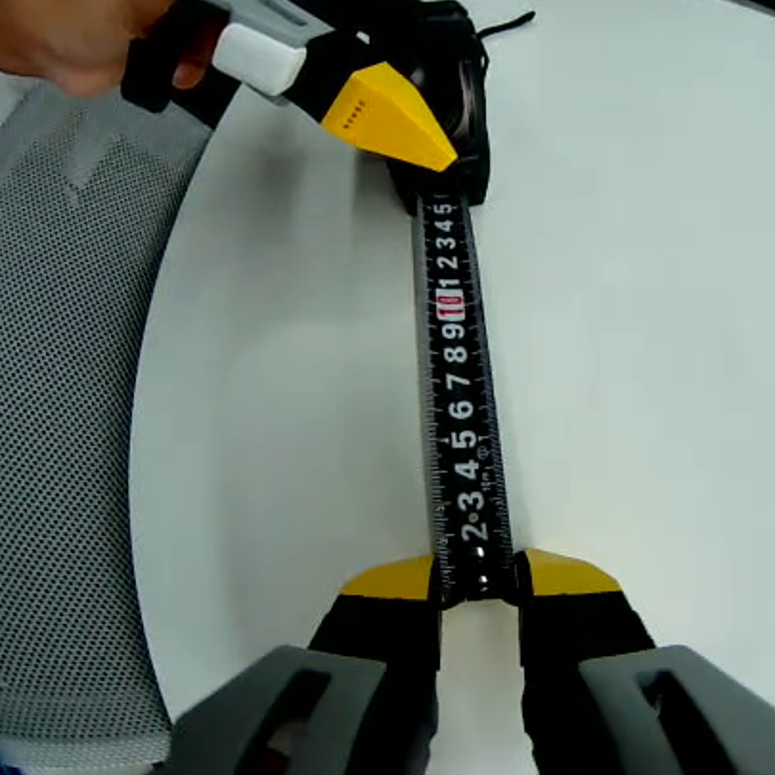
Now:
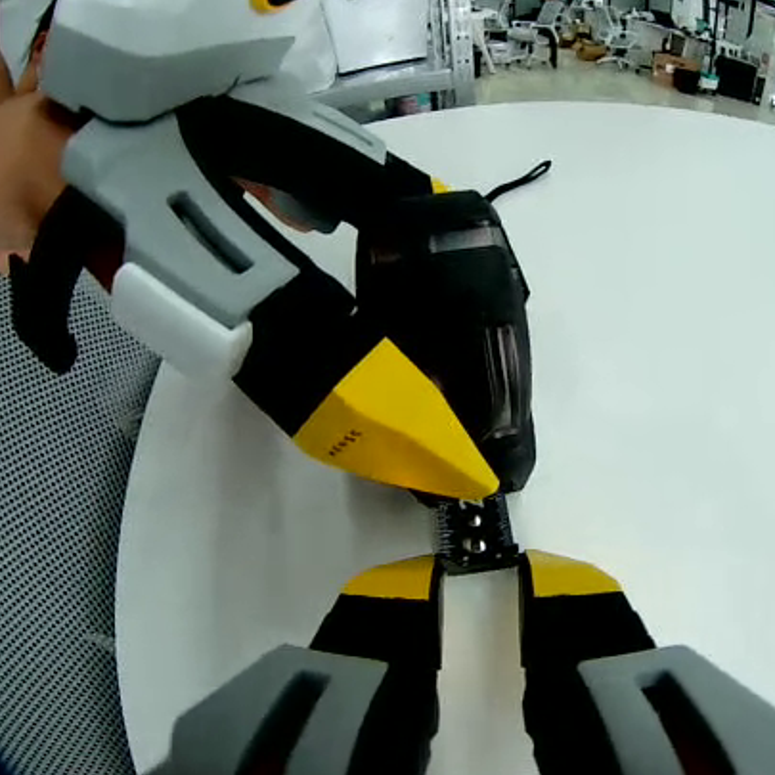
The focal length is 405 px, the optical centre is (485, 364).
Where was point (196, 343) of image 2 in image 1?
[273, 55]
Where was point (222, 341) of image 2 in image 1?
[290, 53]
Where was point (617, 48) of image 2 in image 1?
out of view
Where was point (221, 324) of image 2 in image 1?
[290, 46]
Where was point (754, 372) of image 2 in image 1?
[694, 159]
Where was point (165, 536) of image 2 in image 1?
[194, 286]
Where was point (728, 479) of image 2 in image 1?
[660, 219]
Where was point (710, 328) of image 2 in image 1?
[657, 126]
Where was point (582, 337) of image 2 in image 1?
[544, 120]
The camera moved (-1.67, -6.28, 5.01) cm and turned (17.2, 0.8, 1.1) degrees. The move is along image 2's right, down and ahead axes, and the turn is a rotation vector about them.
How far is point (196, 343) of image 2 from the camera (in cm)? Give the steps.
Same point in image 1: (273, 55)
Lens distortion: too large to triangulate
Depth by eye: about 6.2 cm
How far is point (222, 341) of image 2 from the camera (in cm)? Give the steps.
Same point in image 1: (290, 53)
Lens distortion: too large to triangulate
Depth by eye: about 6.4 cm
